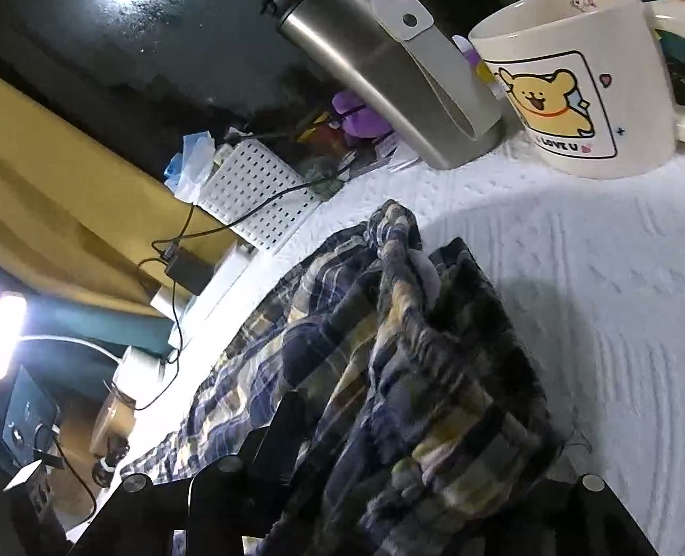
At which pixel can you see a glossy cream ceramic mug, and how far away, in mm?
(589,88), 84 mm

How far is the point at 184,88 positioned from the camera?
1.184ft

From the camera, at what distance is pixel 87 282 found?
0.396 meters

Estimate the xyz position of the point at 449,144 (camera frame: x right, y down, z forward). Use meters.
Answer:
(0.069, -0.091, 0.197)

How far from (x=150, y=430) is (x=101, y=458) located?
0.760ft

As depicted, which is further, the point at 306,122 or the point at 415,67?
the point at 306,122

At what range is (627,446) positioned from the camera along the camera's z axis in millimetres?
57

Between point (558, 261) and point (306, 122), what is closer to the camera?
point (558, 261)

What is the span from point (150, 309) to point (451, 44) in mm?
535

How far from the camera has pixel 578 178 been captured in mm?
126

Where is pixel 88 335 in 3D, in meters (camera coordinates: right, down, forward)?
(-0.428, 0.080, 0.418)

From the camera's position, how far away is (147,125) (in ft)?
1.206

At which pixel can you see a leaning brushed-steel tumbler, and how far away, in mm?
(382,61), 159 mm

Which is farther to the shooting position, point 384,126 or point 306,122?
point 306,122

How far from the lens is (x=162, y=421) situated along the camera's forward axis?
1.199ft

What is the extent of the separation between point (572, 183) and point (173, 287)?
20.72 inches

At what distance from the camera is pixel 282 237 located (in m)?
0.366

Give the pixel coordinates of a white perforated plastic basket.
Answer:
[255, 194]

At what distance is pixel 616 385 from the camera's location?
71mm

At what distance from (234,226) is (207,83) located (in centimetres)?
22.6
